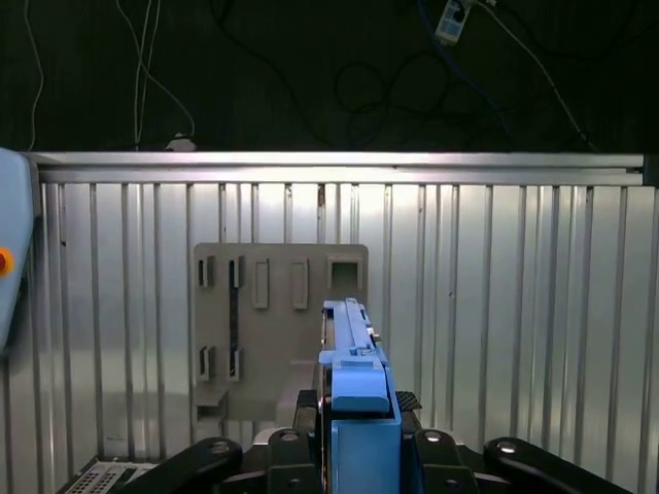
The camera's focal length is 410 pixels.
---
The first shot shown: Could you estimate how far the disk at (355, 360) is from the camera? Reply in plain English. The distance from the camera to the disk at (355, 360) is 0.137 meters.
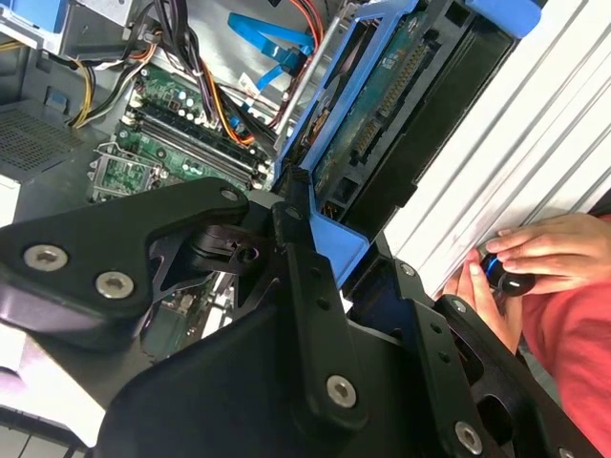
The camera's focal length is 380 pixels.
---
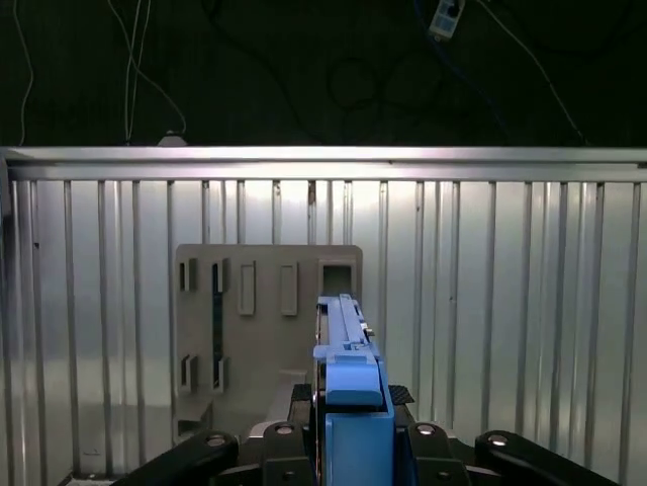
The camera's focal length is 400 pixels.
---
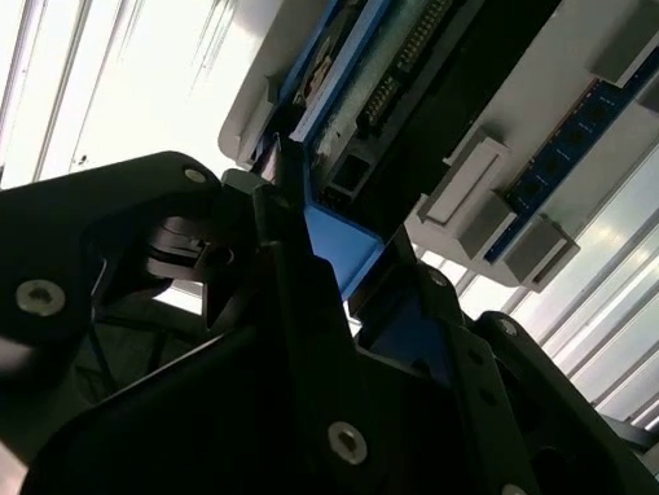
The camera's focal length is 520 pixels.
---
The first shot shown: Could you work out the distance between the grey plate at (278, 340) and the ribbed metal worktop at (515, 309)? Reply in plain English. The distance of the grey plate at (278, 340) from the ribbed metal worktop at (515, 309) is about 0.287 meters.
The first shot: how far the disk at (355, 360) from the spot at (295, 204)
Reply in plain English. A string stretched from the disk at (355, 360) to the spot at (295, 204) would measure 0.367 meters.
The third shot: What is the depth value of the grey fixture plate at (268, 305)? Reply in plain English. The estimated depth of the grey fixture plate at (268, 305) from the camera is 0.443 meters.
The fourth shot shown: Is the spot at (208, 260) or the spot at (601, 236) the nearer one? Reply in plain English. Of the spot at (208, 260) and the spot at (601, 236), the one in front from the camera's view is the spot at (208, 260).
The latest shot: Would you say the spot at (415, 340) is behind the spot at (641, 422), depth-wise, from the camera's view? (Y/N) N.
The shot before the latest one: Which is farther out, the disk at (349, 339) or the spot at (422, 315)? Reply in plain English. Given the disk at (349, 339) and the spot at (422, 315), the farther one from the lens is the spot at (422, 315).
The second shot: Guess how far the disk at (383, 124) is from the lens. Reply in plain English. The disk at (383, 124) has a depth from the camera of 0.122 meters.
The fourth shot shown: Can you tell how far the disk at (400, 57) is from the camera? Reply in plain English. The distance from the camera to the disk at (400, 57) is 0.118 meters.
